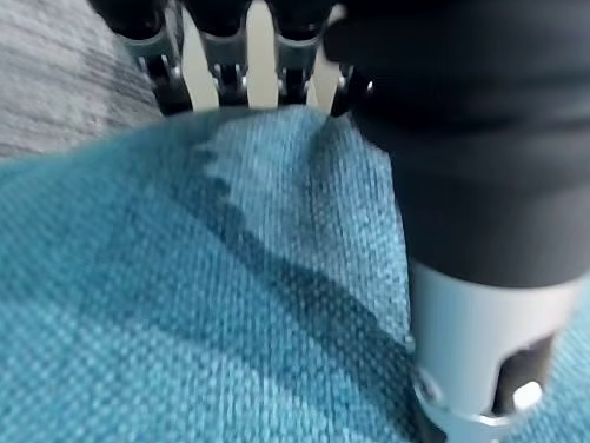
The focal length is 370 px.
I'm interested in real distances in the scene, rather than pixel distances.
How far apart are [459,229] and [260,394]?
53 mm

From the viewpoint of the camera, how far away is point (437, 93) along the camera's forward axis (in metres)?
0.052

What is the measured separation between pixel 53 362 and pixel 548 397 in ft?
0.381

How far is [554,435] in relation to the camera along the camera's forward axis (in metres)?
0.087

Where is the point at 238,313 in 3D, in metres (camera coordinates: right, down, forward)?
(-0.014, 0.023, 0.089)

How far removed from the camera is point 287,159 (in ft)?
0.391

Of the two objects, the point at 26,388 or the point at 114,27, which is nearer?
the point at 26,388

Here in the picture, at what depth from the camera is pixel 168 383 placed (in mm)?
76

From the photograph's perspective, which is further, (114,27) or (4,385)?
(114,27)

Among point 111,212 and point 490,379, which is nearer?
point 490,379

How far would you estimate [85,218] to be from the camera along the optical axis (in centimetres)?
9.7

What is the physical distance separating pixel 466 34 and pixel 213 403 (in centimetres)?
7.7

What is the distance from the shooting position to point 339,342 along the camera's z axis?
0.291 ft

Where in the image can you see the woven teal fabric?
(123, 351)

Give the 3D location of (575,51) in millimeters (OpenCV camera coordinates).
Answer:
(31, -19, 45)

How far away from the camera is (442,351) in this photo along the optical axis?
2.70 inches

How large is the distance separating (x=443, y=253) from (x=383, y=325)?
1.49 inches

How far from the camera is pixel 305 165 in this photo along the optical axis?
0.120m
